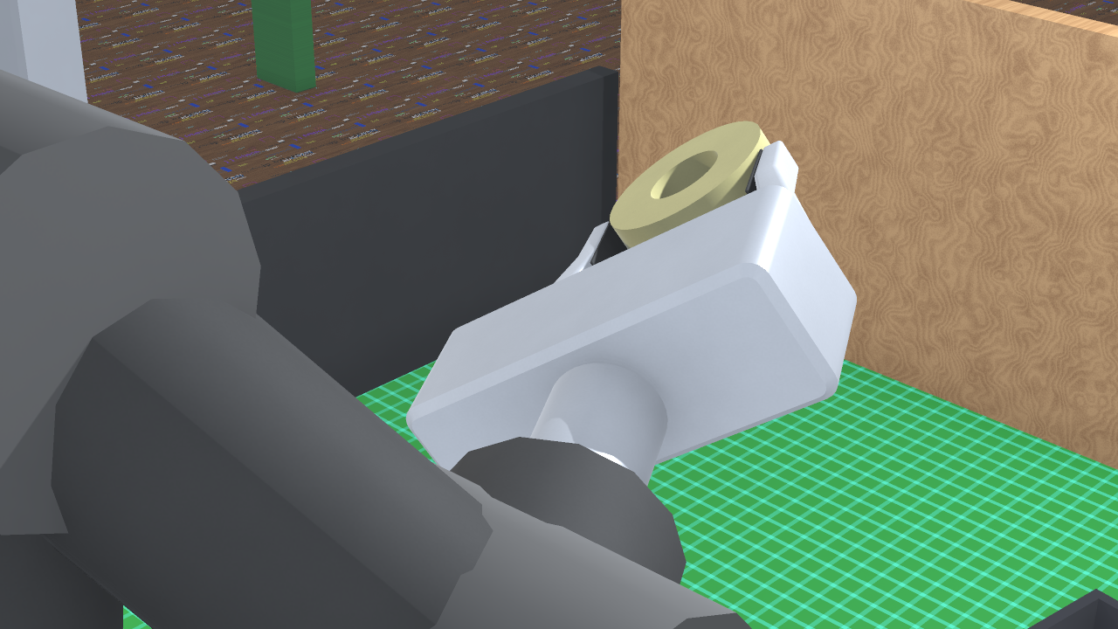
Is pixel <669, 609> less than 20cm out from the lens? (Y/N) N
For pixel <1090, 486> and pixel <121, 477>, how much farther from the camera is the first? 67.2cm
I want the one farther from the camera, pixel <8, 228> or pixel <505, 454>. pixel <505, 454>
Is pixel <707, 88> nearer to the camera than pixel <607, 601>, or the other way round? pixel <607, 601>
